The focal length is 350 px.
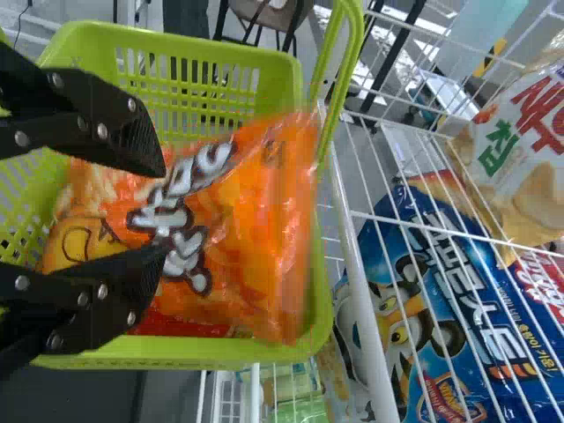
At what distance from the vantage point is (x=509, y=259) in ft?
1.082

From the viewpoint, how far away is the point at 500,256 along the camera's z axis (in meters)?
0.327

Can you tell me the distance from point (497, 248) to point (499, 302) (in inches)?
2.04

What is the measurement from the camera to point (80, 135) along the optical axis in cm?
11.8

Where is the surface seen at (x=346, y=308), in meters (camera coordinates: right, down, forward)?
(0.075, 0.123, 0.428)

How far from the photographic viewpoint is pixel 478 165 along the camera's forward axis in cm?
37.2

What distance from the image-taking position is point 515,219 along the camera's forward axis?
318mm

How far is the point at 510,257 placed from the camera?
1.080ft

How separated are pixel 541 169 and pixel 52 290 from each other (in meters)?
0.356

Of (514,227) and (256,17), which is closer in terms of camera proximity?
(514,227)

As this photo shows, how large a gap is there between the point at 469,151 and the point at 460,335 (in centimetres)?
20.0

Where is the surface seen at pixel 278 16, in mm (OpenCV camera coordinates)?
(-40, -1095, 1950)

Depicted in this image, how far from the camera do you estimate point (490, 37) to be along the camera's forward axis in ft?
7.125

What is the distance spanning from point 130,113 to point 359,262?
0.165 metres

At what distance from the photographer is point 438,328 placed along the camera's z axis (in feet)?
0.976

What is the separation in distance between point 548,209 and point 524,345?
0.393ft

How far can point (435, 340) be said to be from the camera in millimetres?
332

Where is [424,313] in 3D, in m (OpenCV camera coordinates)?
(0.140, 0.105, 0.350)

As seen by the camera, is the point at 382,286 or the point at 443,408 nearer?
the point at 443,408

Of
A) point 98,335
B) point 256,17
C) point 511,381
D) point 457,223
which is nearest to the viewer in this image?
point 98,335

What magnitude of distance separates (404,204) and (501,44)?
217.7 centimetres

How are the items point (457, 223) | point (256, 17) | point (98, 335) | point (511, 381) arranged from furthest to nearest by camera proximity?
point (256, 17), point (457, 223), point (511, 381), point (98, 335)

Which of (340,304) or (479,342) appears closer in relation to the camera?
(479,342)
